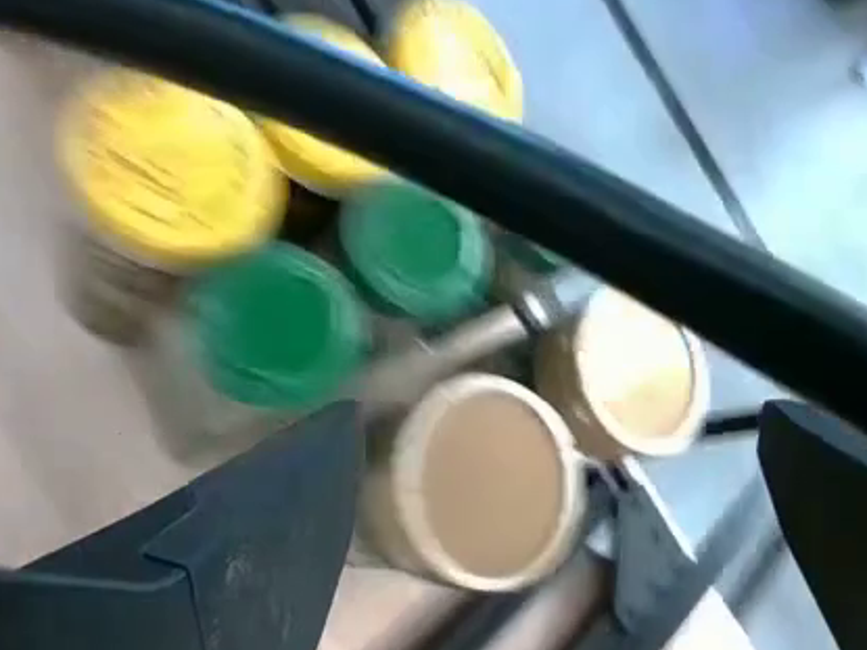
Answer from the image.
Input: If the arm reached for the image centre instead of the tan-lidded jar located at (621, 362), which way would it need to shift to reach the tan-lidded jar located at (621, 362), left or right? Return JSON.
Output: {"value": "right"}
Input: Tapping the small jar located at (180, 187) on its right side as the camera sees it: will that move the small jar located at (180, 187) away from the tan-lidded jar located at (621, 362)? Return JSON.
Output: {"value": "yes"}
